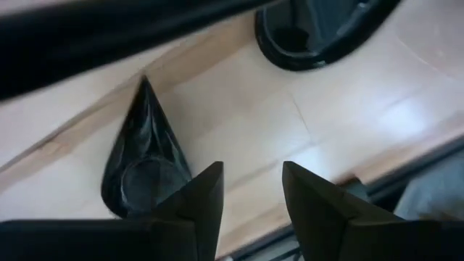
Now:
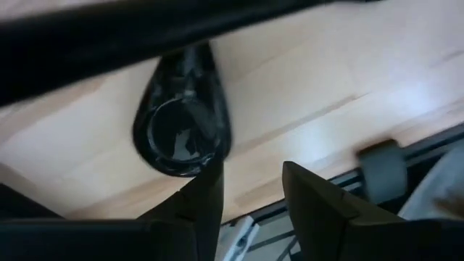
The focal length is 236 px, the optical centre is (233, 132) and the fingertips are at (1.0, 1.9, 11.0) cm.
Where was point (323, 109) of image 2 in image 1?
[286, 153]
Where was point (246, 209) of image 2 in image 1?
[226, 249]
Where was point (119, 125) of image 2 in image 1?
[90, 186]
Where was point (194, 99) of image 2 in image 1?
[159, 156]
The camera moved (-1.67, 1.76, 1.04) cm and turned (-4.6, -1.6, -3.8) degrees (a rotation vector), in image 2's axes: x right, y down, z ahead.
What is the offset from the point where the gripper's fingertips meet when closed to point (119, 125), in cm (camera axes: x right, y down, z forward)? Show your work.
In image 1: (90, 186)
Lens distortion: small
Without the rotation = (90, 186) rotated by (4.6, 1.6, 3.8) degrees = (98, 157)
Disparity in y = 157 - 125 = 32 px
Pixels from centre = 157 - 132 = 25 px
Depth = (focal length * move down - pixels from centre * move ahead) / disparity = (236 * 1.76 - 25 * 1.04) / 32 = (415.36 - 26) / 32 = 389.36 / 32 = 12.2 cm
Right of the camera = (x - centre x) * depth / focal length = (119 - 233) * 12.2 / 236 = -5.9 cm
Down from the camera = (y - centre y) * depth / focal length = (125 - 132) * 12.2 / 236 = -0.4 cm
Offset = (right, down, depth) - fingertips = (-5.9, -0.4, 12.2) - (1.0, 1.9, 11.0) = (-6.9, -2.3, 1.2) cm
Is that point where the fingertips would close? no
